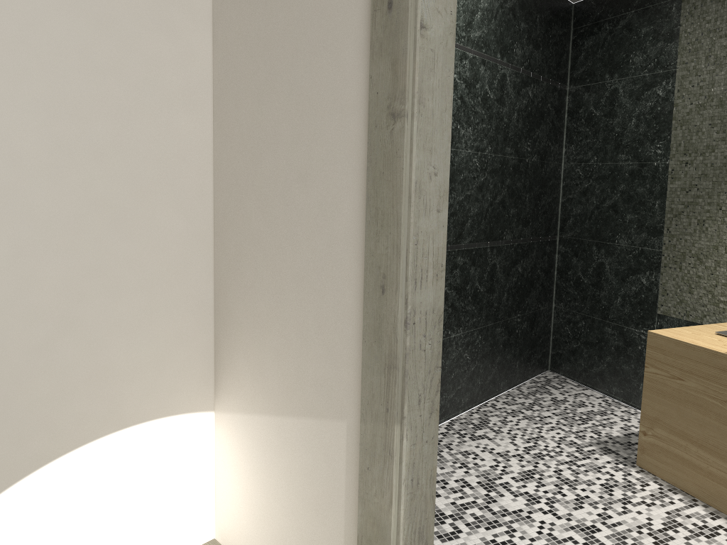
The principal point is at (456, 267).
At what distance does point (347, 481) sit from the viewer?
1.80 meters

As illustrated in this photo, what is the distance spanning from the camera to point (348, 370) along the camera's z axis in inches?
69.2

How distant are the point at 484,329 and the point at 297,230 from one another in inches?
90.3

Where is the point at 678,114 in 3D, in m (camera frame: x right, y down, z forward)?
(1.35, -0.93, 3.78)

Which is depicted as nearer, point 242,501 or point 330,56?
point 330,56

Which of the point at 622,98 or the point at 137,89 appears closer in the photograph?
the point at 137,89

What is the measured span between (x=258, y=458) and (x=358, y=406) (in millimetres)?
655

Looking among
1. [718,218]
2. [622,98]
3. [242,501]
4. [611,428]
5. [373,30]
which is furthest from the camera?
[622,98]

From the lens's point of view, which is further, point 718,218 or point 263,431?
point 718,218

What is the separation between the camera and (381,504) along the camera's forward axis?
5.47ft

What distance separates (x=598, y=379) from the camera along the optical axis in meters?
4.45

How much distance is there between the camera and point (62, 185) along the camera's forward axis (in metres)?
1.85

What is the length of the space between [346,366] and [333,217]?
16.7 inches

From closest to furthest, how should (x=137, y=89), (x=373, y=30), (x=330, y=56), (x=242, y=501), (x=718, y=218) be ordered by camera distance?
(x=373, y=30) → (x=330, y=56) → (x=137, y=89) → (x=242, y=501) → (x=718, y=218)

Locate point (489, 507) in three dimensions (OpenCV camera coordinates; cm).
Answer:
(15, 107, 278)

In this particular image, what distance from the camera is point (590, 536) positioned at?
2.58 metres

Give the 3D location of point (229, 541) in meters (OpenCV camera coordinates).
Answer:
(-0.86, 1.04, 2.36)

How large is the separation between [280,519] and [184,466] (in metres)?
0.48

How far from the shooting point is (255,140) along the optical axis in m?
2.04

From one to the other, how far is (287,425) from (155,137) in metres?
1.05

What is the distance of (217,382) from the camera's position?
7.70 feet

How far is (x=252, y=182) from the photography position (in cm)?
207

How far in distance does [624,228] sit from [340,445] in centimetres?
291
